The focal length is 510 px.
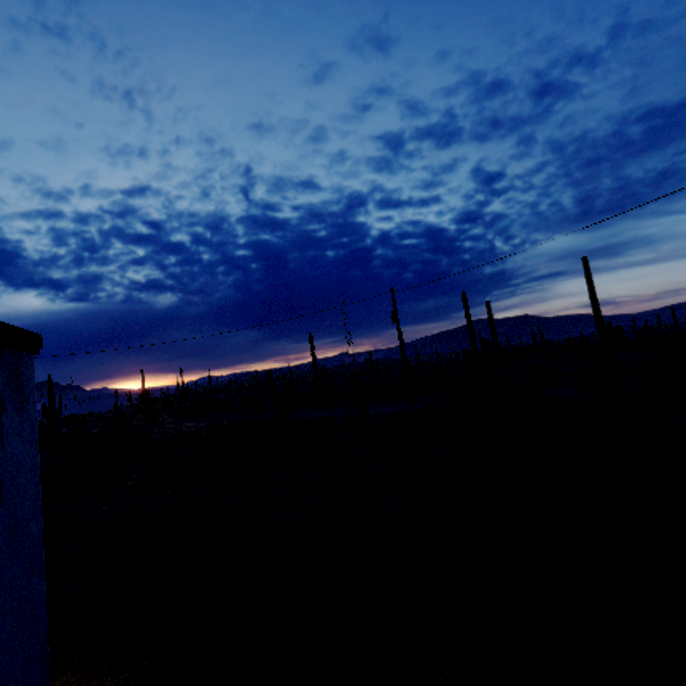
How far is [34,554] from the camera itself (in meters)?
6.05

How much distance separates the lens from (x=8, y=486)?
5478mm

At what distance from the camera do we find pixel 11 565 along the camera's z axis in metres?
5.43

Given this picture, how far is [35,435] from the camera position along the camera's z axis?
636 cm

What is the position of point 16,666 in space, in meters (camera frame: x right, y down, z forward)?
(-3.52, 3.33, 5.39)

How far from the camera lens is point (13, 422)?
5.72m

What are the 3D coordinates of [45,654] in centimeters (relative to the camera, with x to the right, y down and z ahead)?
(-367, 367, 616)

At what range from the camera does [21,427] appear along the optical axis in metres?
5.93

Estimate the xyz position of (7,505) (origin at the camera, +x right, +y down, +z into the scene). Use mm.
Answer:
(-3738, 1717, 5408)

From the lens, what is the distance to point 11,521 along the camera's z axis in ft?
18.0

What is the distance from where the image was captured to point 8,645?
206 inches

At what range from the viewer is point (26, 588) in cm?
575
